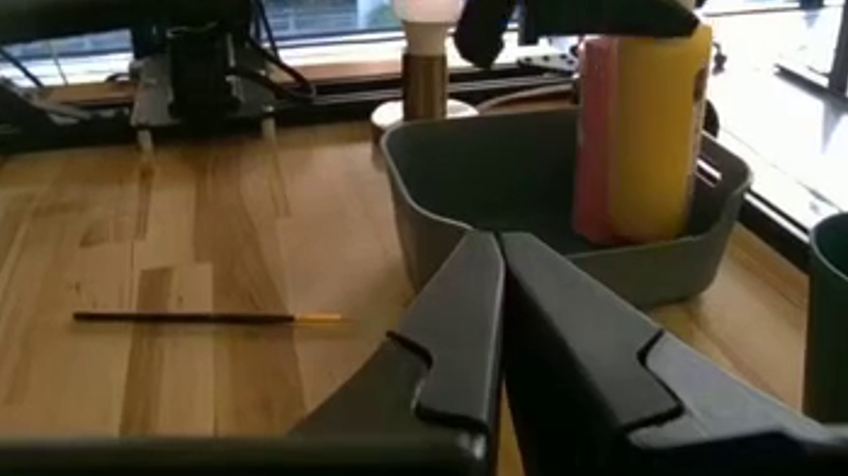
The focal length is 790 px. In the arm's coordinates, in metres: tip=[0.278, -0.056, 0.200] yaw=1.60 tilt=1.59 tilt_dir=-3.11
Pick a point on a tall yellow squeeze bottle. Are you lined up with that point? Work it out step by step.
Tall yellow squeeze bottle: pixel (652, 127)
Where the gripper would land if lowered vertically: below the image
Offset right in the image: about 0.104 m
Offset up in the image: about 0.300 m
Image right, in the arm's axes = (cos(yaw), sin(yaw)) = (cos(1.60), sin(1.60)) = (-0.029, 1.000)
Image up, in the arm's axes = (-sin(yaw), cos(yaw)) = (-1.000, -0.029)
Move = offset right * image right + offset up * image up = 0.104 * (-0.029, 1.000) + 0.300 * (-1.000, -0.029) = (-0.303, 0.095) m
New position = tip + move = (0.278, -0.056) + (-0.303, 0.095) = (-0.025, 0.039) m
Length of the move = sqrt((-0.303)^2 + 0.095^2) = 0.318 m
Lined up (within 0.02 m)? 0.318 >= 0.02, so no
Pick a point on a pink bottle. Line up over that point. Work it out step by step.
Pink bottle: pixel (596, 139)
Where the gripper would land if lowered vertically: below the image
Offset right in the image: about 0.079 m
Offset up in the image: about 0.324 m
Image right, in the arm's axes = (cos(yaw), sin(yaw)) = (cos(1.60), sin(1.60)) = (-0.029, 1.000)
Image up, in the arm's axes = (-sin(yaw), cos(yaw)) = (-1.000, -0.029)
Move = offset right * image right + offset up * image up = 0.079 * (-0.029, 1.000) + 0.324 * (-1.000, -0.029) = (-0.326, 0.070) m
New position = tip + move = (0.278, -0.056) + (-0.326, 0.070) = (-0.048, 0.014) m
Length of the move = sqrt((-0.326)^2 + 0.070^2) = 0.333 m
Lined up to begin with (within 0.02 m)? 0.333 >= 0.02, so no
